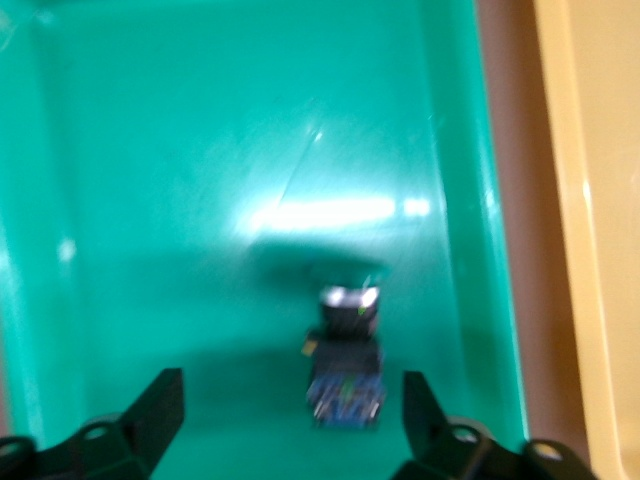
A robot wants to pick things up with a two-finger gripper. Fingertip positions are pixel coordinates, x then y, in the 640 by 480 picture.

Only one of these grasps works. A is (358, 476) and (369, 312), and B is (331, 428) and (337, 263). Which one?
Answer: B

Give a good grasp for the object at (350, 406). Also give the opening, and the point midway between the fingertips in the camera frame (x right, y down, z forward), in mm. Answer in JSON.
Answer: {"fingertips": [[283, 348], [397, 344]], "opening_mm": 61, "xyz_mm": [10, 56, 206]}

